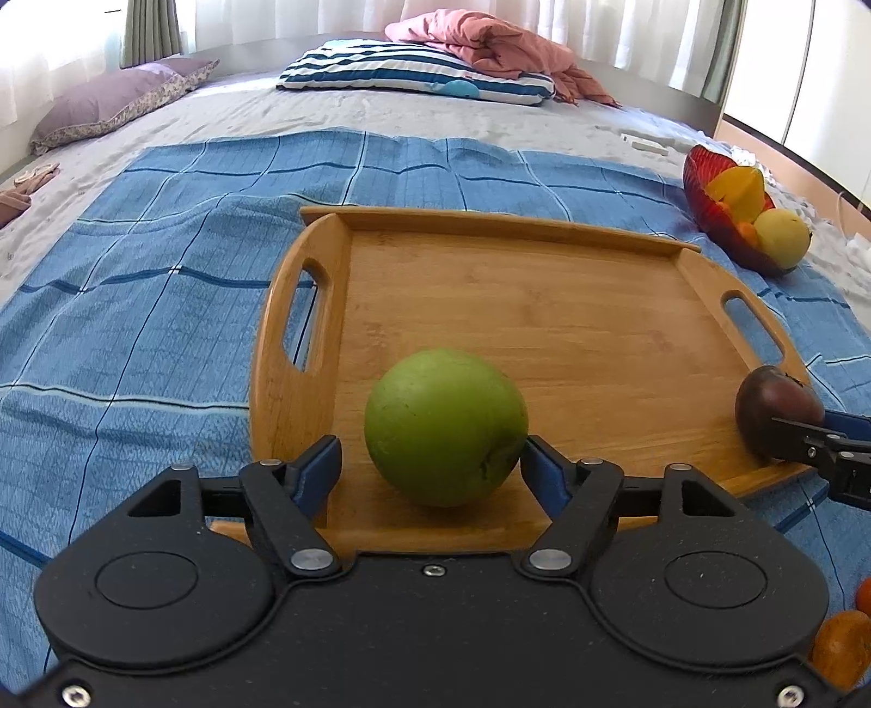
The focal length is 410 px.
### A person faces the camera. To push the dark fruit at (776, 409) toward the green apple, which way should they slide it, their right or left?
right

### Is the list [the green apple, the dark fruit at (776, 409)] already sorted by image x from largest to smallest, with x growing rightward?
no

